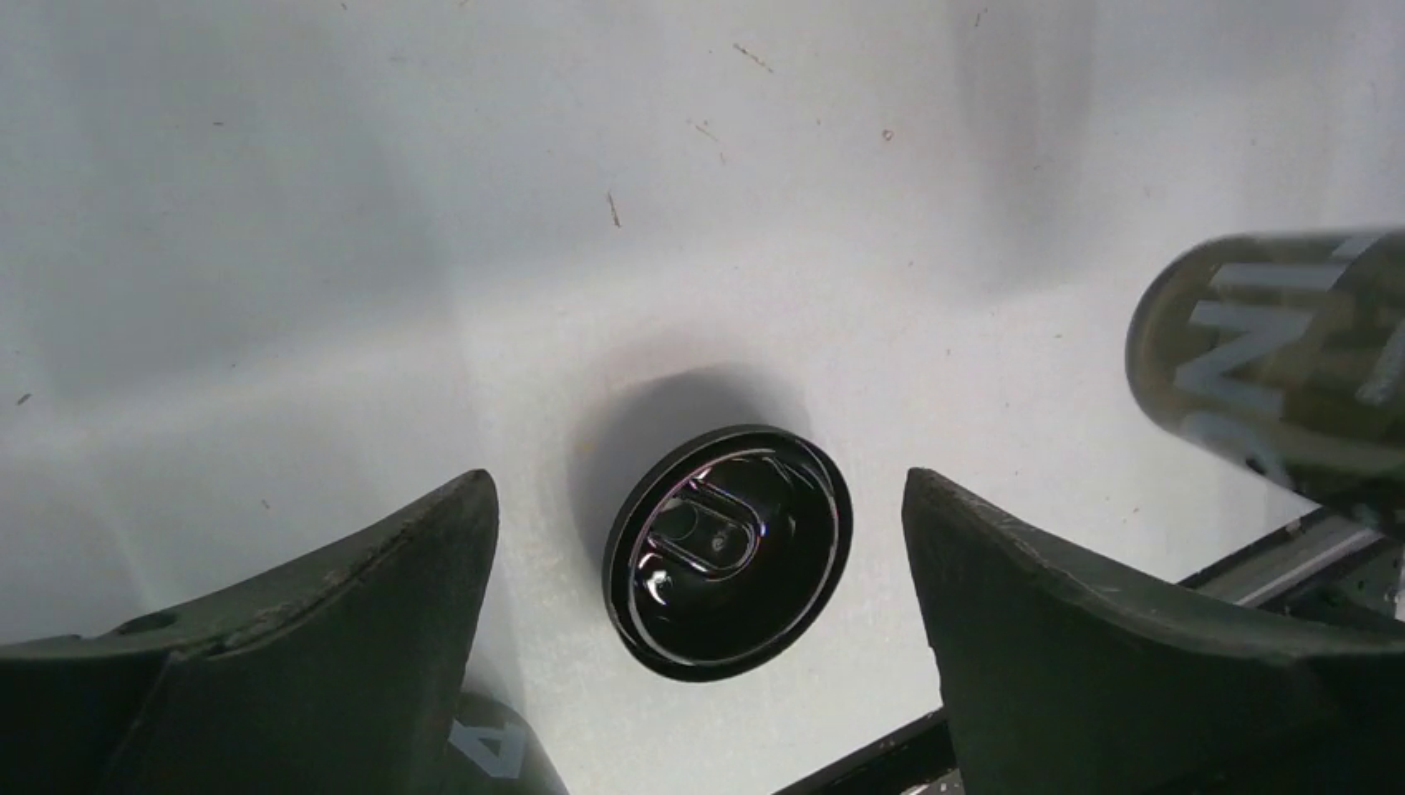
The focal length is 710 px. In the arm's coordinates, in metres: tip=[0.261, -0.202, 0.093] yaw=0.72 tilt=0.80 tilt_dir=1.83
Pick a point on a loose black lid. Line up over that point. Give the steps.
Loose black lid: at (729, 550)
Going straight down, the gripper lands at: (588, 412)
Error right in the image: about 0.047 m
Error up in the image: about -0.053 m
Image right, in the arm's axes = (cos(yaw), sin(yaw)) = (cos(0.72), sin(0.72)) = (0.752, 0.659)
Image up, in the arm's axes = (-sin(yaw), cos(yaw)) = (-0.659, 0.752)
Move = error right * image right + error up * image up = 0.047 * (0.752, 0.659) + (-0.053) * (-0.659, 0.752) = (0.070, -0.009) m
Goal = tip + move = (0.261, -0.202) + (0.070, -0.009) = (0.331, -0.211) m
Length of the move = sqrt(0.070^2 + (-0.009)^2) = 0.071 m
Lined up before moving (within 0.02 m)? 0.071 >= 0.02, so no
